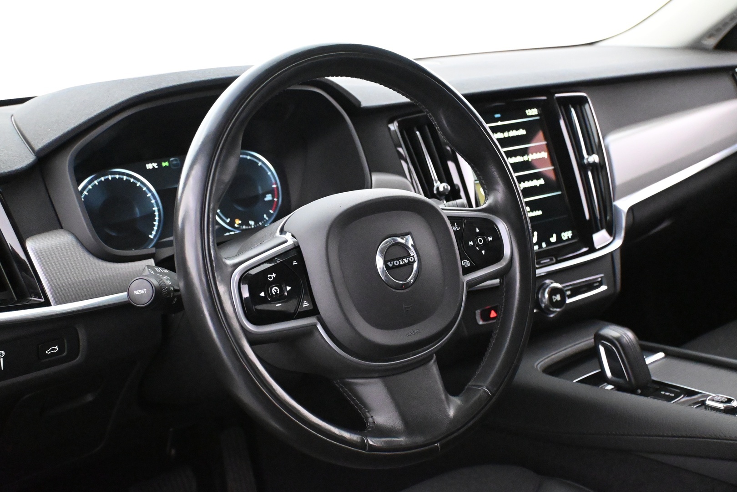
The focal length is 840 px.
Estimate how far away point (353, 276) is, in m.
0.707
